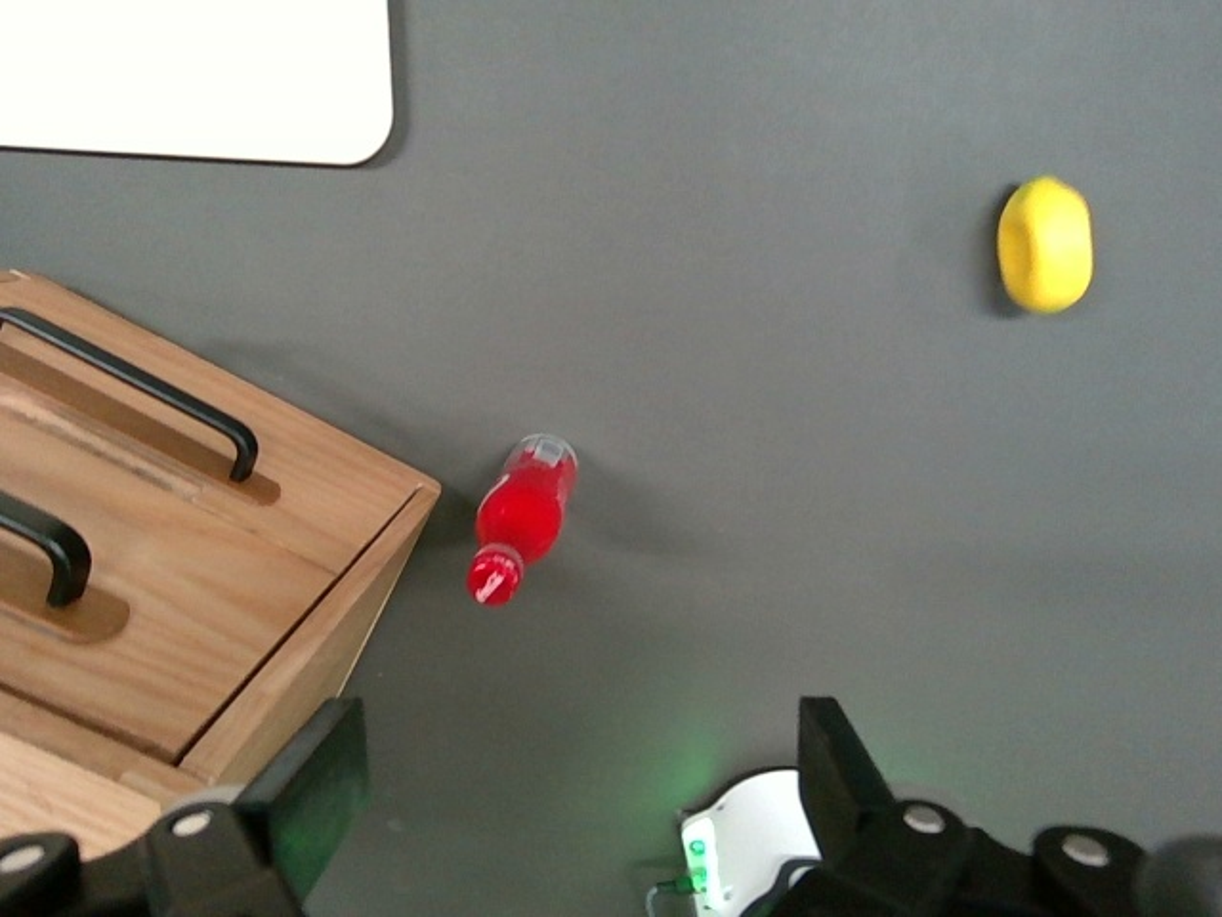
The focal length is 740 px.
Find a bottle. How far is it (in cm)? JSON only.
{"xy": [520, 516], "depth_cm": 44.1}
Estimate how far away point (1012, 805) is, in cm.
66.4
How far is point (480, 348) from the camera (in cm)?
53.5
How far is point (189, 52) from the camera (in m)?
0.472
